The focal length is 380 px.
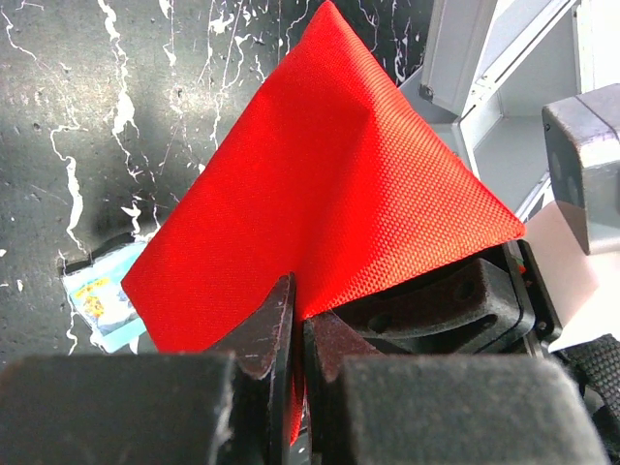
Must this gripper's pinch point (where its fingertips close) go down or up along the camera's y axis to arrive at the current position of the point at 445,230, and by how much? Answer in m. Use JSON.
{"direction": "up", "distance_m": 0.020}

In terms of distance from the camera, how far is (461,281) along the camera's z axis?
0.128m

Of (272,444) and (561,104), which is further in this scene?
(561,104)

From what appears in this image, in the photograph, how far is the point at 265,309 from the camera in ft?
0.342

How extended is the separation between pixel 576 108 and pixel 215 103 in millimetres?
246

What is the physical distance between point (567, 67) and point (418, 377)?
542mm

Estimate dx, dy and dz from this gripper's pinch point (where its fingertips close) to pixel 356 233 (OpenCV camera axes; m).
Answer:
(0.018, -0.019, -0.036)

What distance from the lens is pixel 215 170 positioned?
0.176 meters

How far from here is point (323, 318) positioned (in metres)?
0.098

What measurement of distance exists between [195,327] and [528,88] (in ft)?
1.699

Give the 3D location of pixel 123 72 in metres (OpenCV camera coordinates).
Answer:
(-0.122, -0.111, 0.256)

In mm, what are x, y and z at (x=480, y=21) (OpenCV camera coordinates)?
(109, -131, 230)

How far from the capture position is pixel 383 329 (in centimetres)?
14.2

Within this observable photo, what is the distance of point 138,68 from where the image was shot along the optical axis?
261 mm

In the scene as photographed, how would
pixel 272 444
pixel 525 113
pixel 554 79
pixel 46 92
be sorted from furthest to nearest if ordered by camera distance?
pixel 525 113 > pixel 554 79 > pixel 46 92 > pixel 272 444

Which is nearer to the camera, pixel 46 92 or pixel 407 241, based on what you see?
pixel 407 241

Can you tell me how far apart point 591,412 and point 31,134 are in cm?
32.3

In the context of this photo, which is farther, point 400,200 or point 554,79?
point 554,79

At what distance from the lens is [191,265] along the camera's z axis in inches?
7.00

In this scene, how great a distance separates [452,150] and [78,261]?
305 mm

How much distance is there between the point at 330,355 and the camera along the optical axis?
0.073 metres

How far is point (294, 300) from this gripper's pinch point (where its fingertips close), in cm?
3.2

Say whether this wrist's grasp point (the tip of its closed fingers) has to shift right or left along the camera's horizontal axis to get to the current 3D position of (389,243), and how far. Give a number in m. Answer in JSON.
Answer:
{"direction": "right", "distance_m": 0.027}

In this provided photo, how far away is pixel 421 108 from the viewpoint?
344 mm

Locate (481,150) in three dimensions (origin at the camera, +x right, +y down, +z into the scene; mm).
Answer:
(244, -115, 515)

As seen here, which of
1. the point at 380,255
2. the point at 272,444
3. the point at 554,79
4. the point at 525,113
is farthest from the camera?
the point at 525,113

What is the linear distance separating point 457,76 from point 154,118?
22.0 centimetres
